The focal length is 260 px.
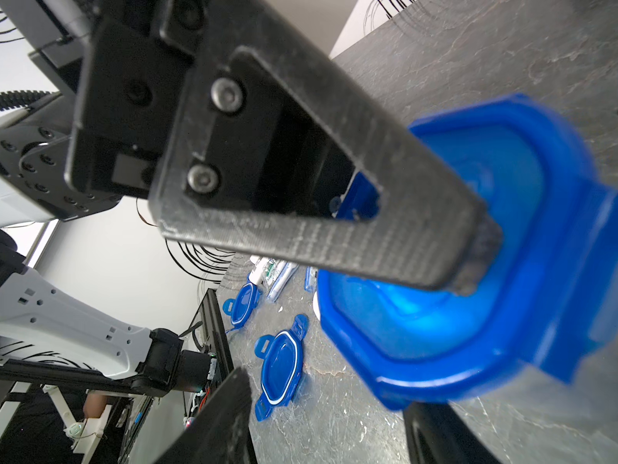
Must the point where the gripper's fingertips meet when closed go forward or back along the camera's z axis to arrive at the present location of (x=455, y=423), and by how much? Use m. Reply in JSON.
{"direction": "back", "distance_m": 0.032}

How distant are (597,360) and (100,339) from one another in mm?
516

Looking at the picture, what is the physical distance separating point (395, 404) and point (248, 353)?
1.379 feet

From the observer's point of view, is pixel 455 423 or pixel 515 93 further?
pixel 515 93

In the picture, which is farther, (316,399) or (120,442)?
(120,442)

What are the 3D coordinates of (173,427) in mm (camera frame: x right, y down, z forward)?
(-286, 390, 574)

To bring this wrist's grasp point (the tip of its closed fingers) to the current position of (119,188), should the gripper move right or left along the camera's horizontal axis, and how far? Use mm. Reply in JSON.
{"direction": "left", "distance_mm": 67}

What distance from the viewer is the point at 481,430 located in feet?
0.512

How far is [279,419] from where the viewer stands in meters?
0.313

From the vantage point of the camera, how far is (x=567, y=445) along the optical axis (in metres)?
0.126

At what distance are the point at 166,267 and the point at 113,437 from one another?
90.4cm

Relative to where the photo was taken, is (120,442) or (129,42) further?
(120,442)

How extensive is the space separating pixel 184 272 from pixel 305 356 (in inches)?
22.41

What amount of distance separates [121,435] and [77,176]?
1.479m

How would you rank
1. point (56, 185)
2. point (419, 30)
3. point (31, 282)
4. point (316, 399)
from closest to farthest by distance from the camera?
point (56, 185) → point (316, 399) → point (31, 282) → point (419, 30)

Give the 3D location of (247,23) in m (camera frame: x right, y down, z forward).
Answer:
(-0.014, -0.044, 0.060)

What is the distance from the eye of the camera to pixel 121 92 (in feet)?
0.232

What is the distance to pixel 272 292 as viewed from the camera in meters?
0.434

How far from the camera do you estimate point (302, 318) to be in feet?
1.156

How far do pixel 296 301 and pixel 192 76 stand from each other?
0.346 meters

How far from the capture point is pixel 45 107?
0.153m

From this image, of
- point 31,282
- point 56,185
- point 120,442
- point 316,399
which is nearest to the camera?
point 56,185

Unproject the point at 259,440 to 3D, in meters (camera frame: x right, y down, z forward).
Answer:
(-0.061, 0.243, 0.329)

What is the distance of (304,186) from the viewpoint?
3.74 inches

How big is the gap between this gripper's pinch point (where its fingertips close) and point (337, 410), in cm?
19.3

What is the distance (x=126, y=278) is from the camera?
2.334ft

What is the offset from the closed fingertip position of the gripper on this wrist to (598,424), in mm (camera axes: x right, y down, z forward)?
(137, 39, 25)
